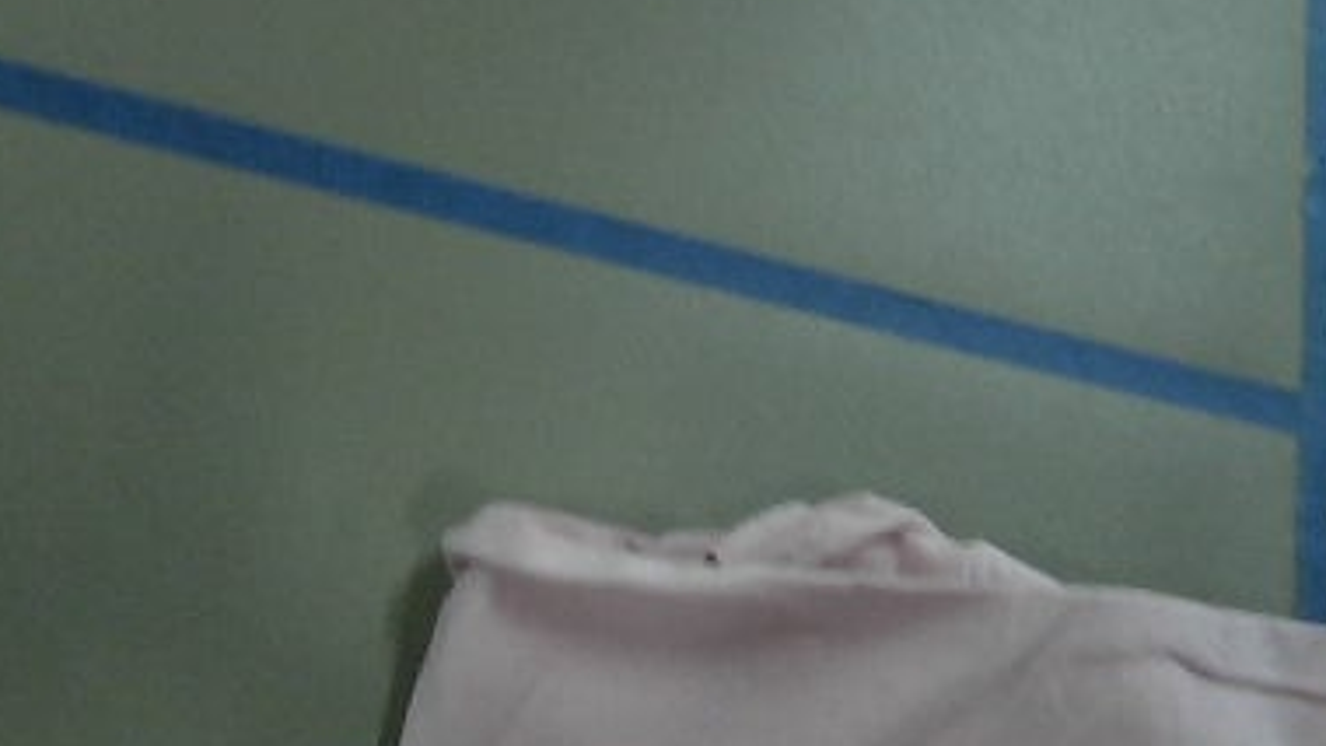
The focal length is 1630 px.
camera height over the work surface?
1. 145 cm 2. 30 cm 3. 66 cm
2.

